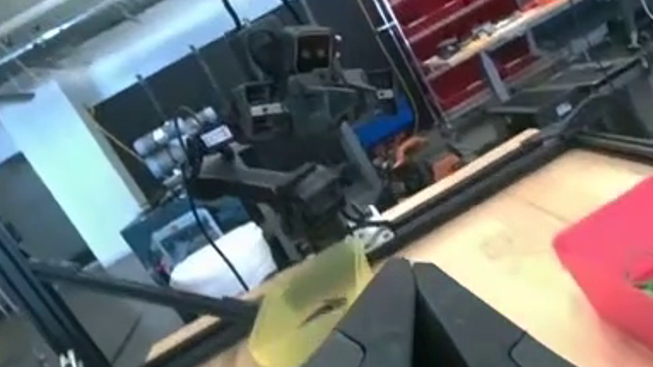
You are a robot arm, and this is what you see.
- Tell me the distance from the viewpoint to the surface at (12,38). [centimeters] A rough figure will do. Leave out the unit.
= 457
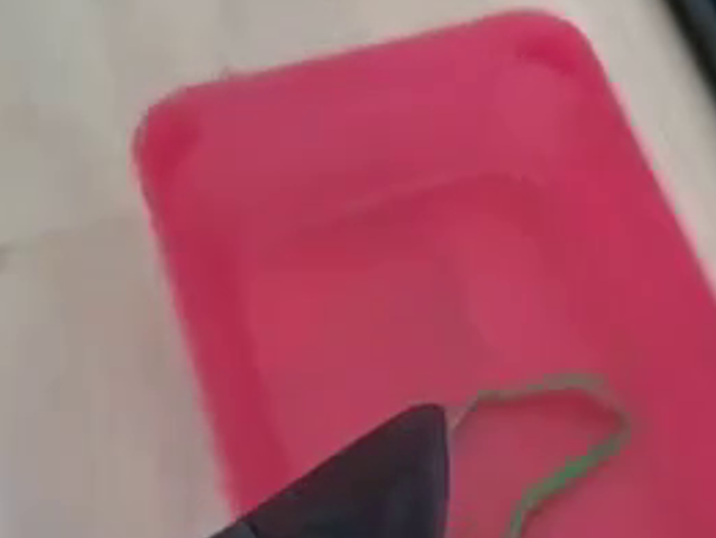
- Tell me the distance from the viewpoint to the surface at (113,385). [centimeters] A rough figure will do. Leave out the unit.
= 29
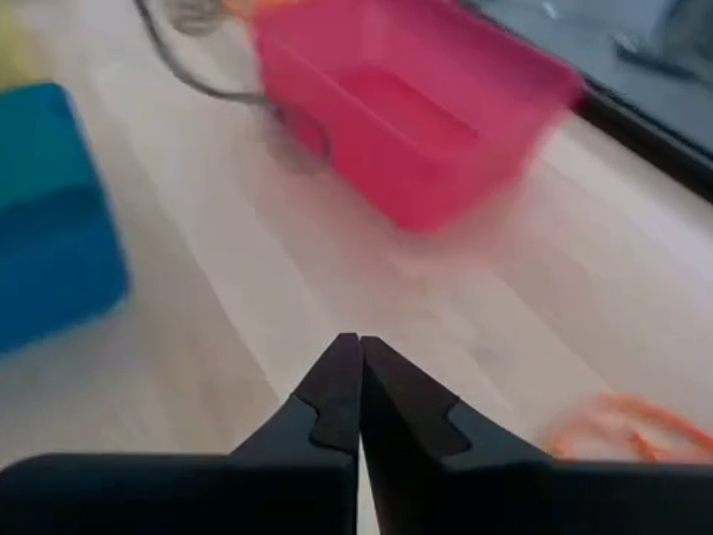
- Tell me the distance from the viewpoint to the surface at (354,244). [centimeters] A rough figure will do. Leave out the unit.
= 29
